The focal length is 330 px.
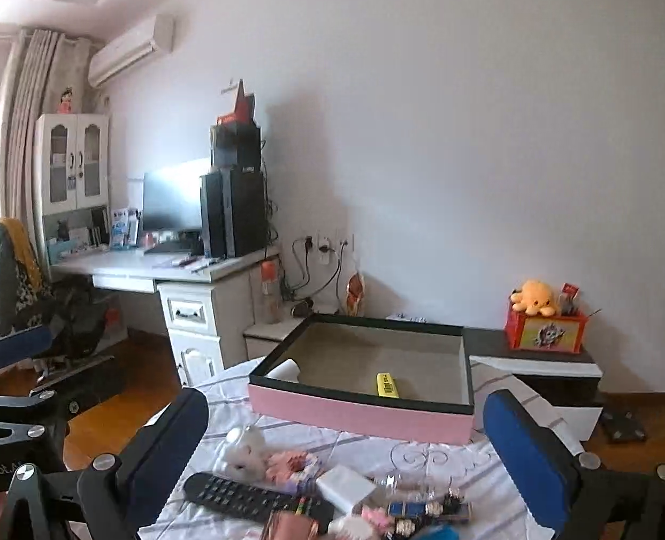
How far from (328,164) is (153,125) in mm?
1230

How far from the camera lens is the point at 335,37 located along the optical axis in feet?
4.249

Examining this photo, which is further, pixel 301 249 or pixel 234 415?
pixel 301 249

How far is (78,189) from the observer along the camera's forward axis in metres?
1.711

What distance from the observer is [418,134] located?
1285 mm

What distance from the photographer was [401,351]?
550 millimetres

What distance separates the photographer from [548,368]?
97.5 cm

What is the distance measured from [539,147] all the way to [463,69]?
18.30 inches

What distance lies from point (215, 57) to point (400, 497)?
6.685 ft

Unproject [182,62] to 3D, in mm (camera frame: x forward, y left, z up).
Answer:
(1579, 920, 1290)

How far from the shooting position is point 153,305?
2.013 metres

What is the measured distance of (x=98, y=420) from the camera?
1228 millimetres

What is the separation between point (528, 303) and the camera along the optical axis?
3.600 feet

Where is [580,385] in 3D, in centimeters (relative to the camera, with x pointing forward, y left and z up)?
(92.8, -93.6, -41.6)

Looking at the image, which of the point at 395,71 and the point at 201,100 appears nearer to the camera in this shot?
the point at 395,71

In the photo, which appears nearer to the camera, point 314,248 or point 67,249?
point 314,248

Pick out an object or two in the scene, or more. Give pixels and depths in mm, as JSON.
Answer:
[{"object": "white charger block", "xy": [348, 486], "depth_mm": 258}, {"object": "white figurine", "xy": [246, 448], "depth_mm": 279}, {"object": "black remote", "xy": [254, 496], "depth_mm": 248}, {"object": "red box", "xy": [545, 333], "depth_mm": 1074}]

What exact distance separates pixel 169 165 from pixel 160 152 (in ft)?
0.441
